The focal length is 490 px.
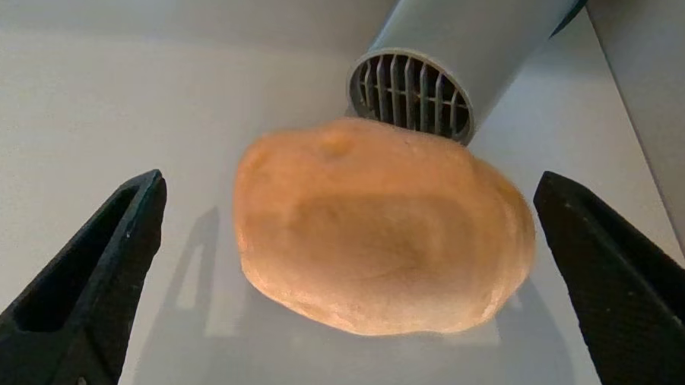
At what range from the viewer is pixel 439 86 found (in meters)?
0.175

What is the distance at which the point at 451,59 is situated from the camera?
170 millimetres

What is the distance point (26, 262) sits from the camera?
0.549 ft

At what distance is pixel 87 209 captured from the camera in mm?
182

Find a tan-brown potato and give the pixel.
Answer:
(383,229)

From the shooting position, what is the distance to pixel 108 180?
19.1cm

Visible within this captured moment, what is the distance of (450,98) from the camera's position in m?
0.176

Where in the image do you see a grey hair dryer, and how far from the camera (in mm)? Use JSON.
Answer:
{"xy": [478, 10], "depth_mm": 179}

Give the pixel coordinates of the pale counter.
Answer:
(15, 116)
